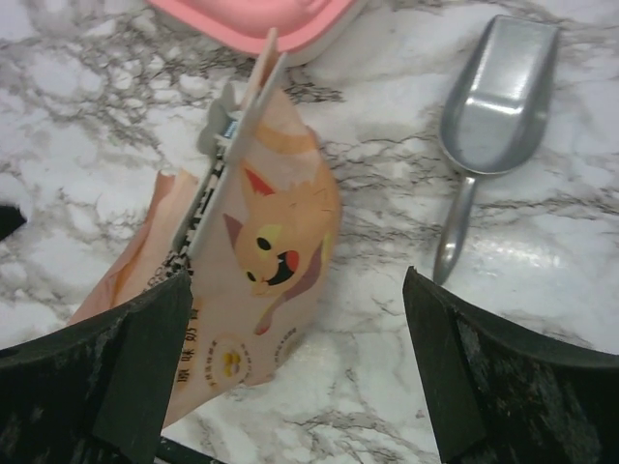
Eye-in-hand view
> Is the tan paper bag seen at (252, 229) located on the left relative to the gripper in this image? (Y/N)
Y
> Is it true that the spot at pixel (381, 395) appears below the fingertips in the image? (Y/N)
Y.
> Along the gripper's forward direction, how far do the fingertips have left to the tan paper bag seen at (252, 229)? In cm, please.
8.6 cm more.
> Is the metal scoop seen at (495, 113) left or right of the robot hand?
The answer is right.
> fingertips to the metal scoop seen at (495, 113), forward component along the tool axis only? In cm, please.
I'd say 22.0 cm.
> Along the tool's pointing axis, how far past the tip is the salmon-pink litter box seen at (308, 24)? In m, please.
About 0.237 m, forward only.
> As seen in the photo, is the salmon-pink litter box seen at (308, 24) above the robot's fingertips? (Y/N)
Y.
